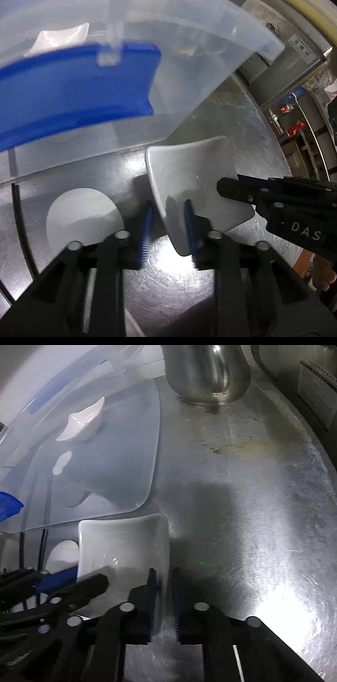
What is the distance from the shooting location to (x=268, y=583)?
11.2 centimetres

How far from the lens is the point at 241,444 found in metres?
0.16

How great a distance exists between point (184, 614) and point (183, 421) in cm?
20.1

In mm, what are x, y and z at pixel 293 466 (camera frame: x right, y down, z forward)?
(124, -49, 131)

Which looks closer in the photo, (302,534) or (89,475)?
(302,534)

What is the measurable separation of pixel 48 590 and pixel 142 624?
89 millimetres

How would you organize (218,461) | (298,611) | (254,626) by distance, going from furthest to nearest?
(218,461) > (298,611) > (254,626)

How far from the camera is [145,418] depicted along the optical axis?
20.7 cm

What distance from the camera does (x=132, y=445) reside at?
195 millimetres

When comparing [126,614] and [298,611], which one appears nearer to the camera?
[126,614]

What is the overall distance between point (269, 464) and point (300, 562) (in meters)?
0.09

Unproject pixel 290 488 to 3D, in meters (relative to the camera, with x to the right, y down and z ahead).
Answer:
(0.113, -0.026, 0.127)

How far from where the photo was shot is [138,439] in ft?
0.64

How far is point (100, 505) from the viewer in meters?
0.18

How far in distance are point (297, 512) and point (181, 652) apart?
0.527 ft

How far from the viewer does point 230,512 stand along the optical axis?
0.458 ft

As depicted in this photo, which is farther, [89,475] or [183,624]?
[89,475]

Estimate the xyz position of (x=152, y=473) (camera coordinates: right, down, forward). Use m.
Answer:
(-0.016, -0.042, 0.176)

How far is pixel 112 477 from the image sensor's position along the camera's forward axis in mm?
187

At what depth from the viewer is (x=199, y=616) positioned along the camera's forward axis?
0.07 m

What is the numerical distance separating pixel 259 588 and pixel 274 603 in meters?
0.02

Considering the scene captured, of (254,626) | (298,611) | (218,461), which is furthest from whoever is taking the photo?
(218,461)

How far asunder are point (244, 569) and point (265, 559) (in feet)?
0.06
